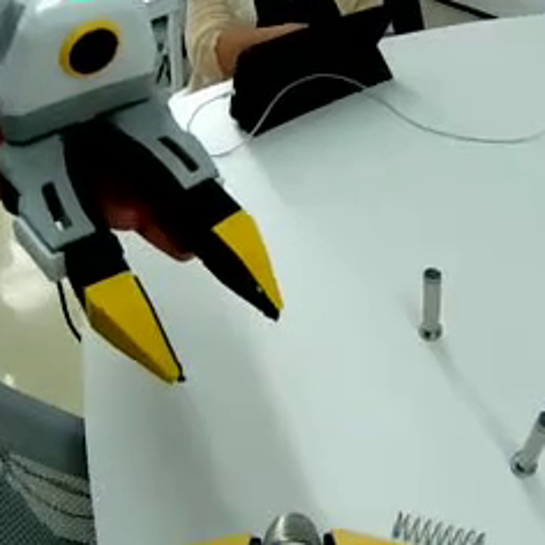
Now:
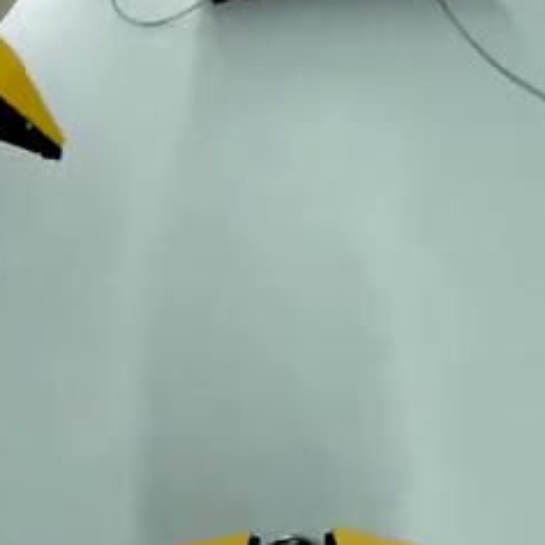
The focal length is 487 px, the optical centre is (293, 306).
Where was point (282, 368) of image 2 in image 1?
[387, 274]
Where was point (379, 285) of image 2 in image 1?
[413, 234]
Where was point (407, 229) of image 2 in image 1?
[415, 211]
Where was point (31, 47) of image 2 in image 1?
hidden
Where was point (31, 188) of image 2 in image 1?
hidden
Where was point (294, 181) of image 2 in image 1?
[354, 209]
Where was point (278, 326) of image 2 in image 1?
[377, 261]
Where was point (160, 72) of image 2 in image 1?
[248, 180]
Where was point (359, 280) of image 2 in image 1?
[403, 235]
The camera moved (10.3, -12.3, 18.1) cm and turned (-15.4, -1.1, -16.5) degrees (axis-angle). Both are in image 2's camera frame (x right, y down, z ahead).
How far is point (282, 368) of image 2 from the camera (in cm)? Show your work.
In image 1: (387, 274)
Lens distortion: small
With the camera's turn undone = (387, 274) rotated by (15.4, 1.1, 16.5) degrees = (426, 170)
Parallax in y = 170 − 368 = -198 px
Pixels from centre = 170 − 306 = -136 px
Depth = (focal length × move down − pixels from centre × move ahead) ÷ parallax = (487 × (-12.3) − (-136) × 18.1) ÷ (-198) = (-5990.1 − (-2461.6)) ÷ (-198) = -3528.5 ÷ (-198) = 17.8 cm
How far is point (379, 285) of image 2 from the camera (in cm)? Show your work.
In image 1: (413, 234)
Lens distortion: small
With the camera's turn undone = (413, 234) rotated by (15.4, 1.1, 16.5) degrees = (468, 135)
Parallax in y = 135 − 285 = -150 px
Pixels from centre = 135 − 306 = -171 px
Depth = (focal length × move down − pixels from centre × move ahead) ÷ parallax = (487 × (-12.3) − (-171) × 18.1) ÷ (-150) = (-5990.1 − (-3095.1)) ÷ (-150) = -2895 ÷ (-150) = 19.3 cm
